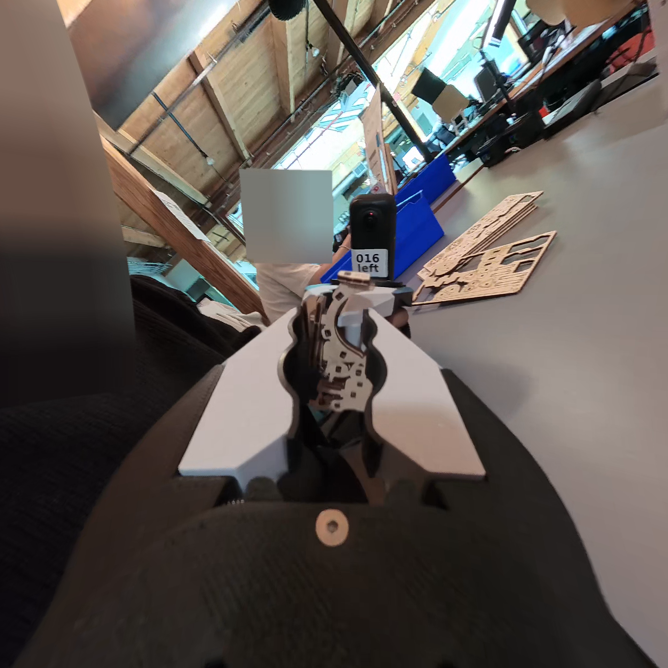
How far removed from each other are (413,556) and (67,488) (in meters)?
0.20

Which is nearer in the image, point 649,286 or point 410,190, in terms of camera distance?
point 649,286

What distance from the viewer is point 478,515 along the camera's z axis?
55 mm

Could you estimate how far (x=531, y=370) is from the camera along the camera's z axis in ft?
0.63

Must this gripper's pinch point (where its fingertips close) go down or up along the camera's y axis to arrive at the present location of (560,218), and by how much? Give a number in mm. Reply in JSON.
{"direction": "up", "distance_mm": 114}

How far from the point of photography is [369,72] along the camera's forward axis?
1.50 metres

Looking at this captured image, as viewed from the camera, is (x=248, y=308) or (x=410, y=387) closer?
(x=410, y=387)

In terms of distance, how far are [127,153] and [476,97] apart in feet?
13.94

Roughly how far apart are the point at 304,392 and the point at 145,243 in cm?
573.9

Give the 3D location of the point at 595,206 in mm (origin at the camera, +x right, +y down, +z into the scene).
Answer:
(262, -128, 282)

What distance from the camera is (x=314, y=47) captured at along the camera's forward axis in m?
4.56

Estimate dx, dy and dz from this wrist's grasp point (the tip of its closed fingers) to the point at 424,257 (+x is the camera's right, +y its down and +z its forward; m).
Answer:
(0.190, -0.146, 0.435)

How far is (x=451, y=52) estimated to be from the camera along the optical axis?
4641 millimetres

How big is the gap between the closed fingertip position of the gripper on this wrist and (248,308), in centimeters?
192.2

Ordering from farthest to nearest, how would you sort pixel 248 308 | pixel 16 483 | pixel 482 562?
pixel 248 308 > pixel 16 483 > pixel 482 562

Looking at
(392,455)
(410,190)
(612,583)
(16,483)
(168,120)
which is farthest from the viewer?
(168,120)

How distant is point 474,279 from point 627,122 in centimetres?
30.8

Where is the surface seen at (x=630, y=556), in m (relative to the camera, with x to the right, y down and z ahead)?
(0.109, 0.082, 0.103)

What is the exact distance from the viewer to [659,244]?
194 mm

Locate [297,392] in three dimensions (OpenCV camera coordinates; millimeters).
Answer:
(-21, 33, 161)

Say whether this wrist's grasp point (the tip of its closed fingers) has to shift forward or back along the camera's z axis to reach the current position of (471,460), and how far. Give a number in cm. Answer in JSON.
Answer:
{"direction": "back", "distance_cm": 8.7}

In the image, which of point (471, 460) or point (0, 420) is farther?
point (0, 420)

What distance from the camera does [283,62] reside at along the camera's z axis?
4.14 meters

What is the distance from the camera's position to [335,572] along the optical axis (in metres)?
0.04

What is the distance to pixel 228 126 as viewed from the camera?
14.401 feet

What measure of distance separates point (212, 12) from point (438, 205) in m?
2.38

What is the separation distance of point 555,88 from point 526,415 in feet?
8.28
